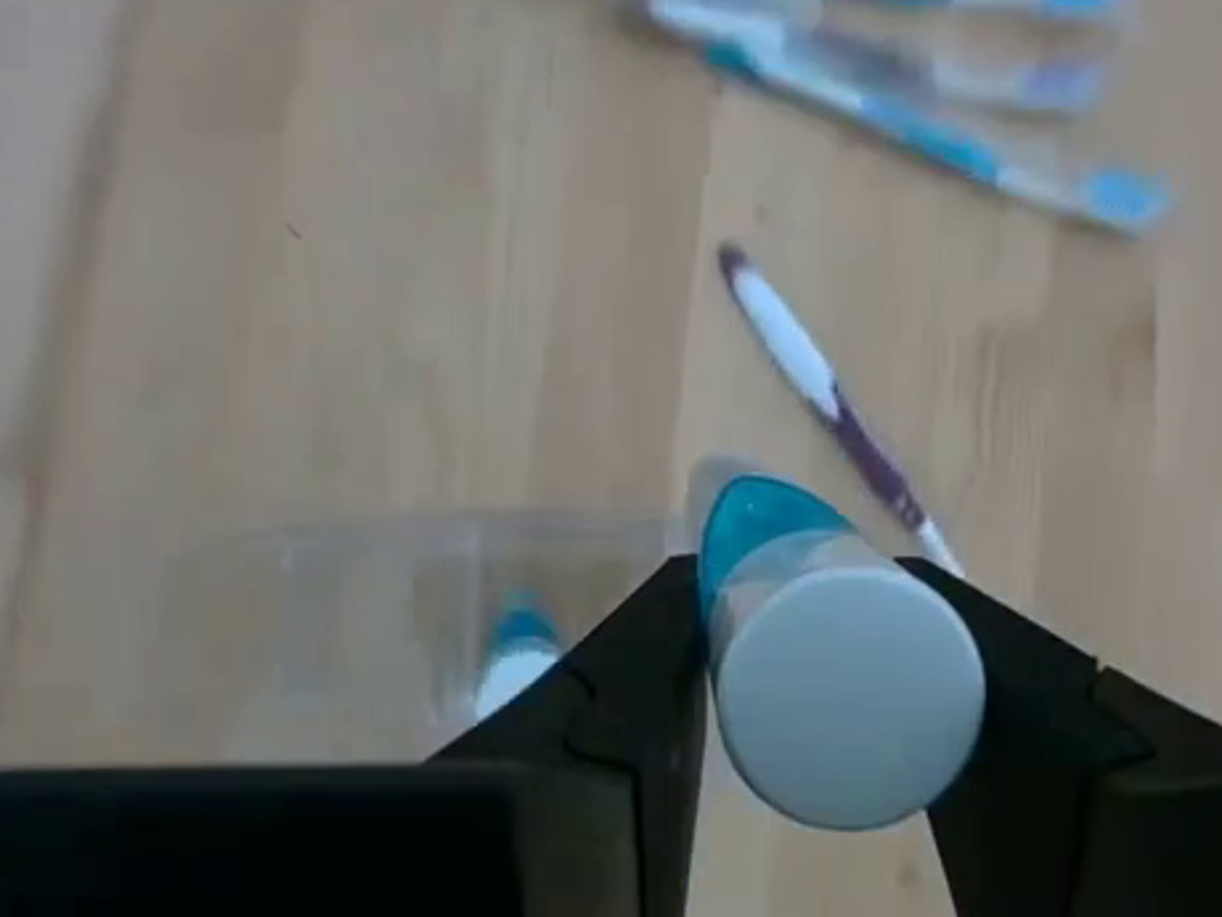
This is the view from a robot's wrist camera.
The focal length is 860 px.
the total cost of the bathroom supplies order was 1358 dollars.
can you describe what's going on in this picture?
a black gripper is holding a tube-like item with a pale round end over a light wooden surface. a few toothbrushes are lying on the wood, and there's a clear plastic container off to the left. the view is looking down and parts of it are a bit blurry.
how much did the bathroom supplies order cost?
1358 dollars
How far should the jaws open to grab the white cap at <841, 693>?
23 mm.
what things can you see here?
there are several toothbrushes, a tube-like item in a black gripper, a clear plastic container with a small teal and white item, and a wooden surface.
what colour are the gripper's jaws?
the jaws are black.
